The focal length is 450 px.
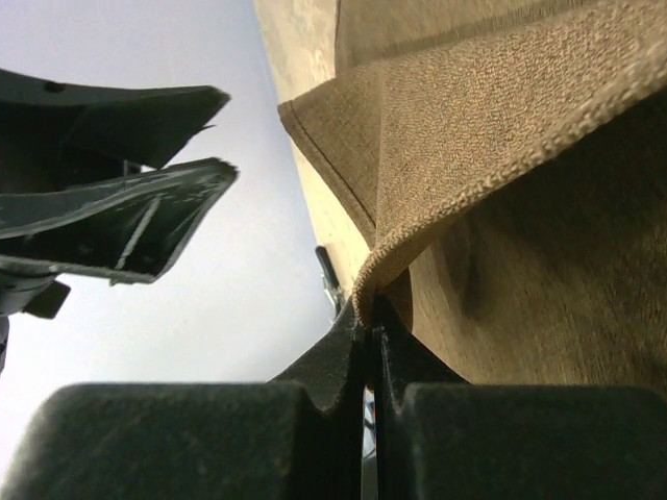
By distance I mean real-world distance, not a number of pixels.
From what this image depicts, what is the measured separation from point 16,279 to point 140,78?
386mm

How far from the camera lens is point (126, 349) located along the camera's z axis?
67.5 cm

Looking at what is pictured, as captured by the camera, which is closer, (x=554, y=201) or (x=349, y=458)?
(x=349, y=458)

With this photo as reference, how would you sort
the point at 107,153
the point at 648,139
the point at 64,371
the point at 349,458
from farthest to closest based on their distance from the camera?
the point at 64,371 → the point at 107,153 → the point at 648,139 → the point at 349,458

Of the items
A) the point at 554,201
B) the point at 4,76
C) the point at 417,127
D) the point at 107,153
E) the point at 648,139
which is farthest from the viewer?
the point at 107,153

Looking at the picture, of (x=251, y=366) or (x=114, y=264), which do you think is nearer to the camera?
(x=114, y=264)

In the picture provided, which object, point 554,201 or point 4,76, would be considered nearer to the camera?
point 554,201

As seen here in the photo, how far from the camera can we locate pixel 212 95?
0.756 ft

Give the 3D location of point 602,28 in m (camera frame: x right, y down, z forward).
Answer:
(0.052, -0.043, 0.083)

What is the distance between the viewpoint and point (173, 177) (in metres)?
0.208

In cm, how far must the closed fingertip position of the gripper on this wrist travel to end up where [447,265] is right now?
5.7

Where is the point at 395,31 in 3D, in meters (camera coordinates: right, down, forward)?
(0.028, -0.098, 0.202)

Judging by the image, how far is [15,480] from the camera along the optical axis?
3.2cm

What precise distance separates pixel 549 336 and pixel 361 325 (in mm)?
65

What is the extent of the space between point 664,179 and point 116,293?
0.671 metres

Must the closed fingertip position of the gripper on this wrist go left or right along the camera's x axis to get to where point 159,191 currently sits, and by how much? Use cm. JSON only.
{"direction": "left", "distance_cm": 9.0}

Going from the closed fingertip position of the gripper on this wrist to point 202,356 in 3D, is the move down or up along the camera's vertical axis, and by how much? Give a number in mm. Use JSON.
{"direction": "down", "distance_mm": 146}

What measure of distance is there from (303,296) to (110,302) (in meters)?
0.268

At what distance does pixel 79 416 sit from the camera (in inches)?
1.36

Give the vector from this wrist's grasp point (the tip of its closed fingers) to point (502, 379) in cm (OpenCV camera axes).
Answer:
(5.4, 3.3, 2.2)

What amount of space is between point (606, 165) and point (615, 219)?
0.50 inches

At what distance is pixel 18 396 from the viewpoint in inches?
25.77

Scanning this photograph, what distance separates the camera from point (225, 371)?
28.67 inches

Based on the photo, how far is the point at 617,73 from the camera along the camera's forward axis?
77 mm

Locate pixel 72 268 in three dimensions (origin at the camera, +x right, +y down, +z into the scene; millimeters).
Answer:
(-124, 9, 226)

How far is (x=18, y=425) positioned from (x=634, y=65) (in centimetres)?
81.8

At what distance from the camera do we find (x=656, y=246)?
9.0cm
